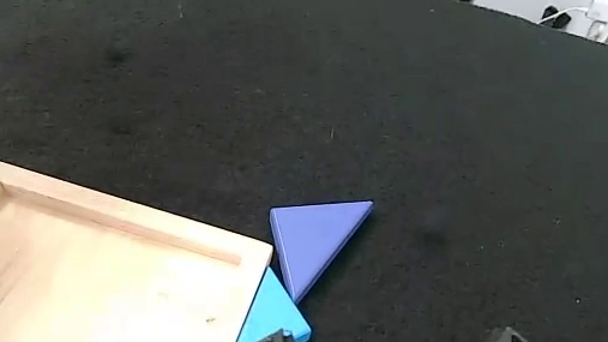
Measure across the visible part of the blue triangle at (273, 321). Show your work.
True size ≈ 2.4 cm
Edge pixels: (250, 311), (309, 336)
Apparent size = sqrt((309 - 250)^2 + (336 - 311)^2) = 64 px
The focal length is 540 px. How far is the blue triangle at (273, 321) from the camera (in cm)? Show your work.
Depth = focal length * true size / apparent size = 540 * 2.4 / 64 = 20.2 cm
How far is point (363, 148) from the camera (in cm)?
26.8
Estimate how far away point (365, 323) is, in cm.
21.1
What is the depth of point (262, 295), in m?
0.202
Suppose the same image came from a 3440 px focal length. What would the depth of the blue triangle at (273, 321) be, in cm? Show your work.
Depth = focal length * true size / apparent size = 3440 * 2.4 / 64 = 129.0 cm
